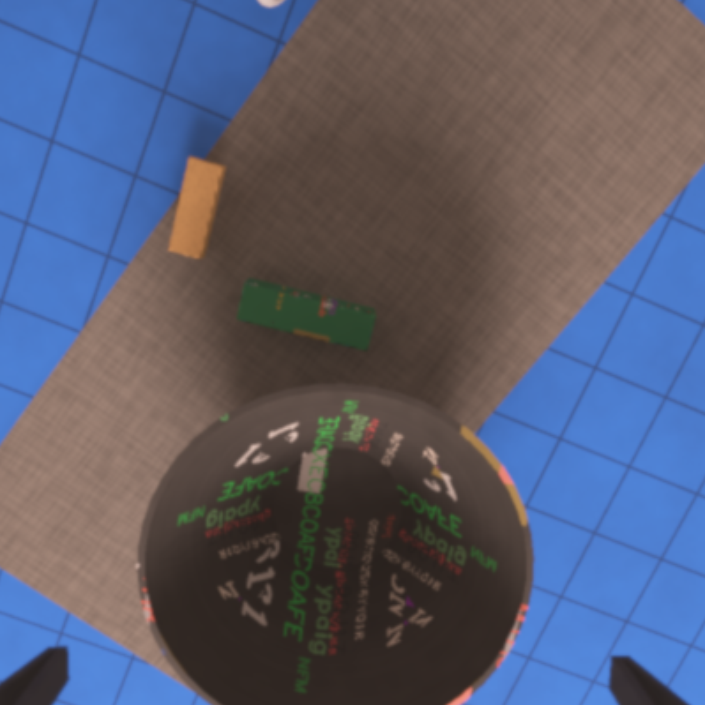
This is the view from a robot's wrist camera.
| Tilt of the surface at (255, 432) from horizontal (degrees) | 56 |
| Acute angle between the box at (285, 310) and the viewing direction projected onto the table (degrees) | 73 |
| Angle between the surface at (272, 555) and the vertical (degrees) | 39 |
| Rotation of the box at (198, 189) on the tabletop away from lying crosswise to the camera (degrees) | 74 |
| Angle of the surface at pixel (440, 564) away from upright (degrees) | 37 |
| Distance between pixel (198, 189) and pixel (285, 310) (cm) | 8.2 |
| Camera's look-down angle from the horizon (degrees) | 78 |
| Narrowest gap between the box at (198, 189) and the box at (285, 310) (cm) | 2.8 |
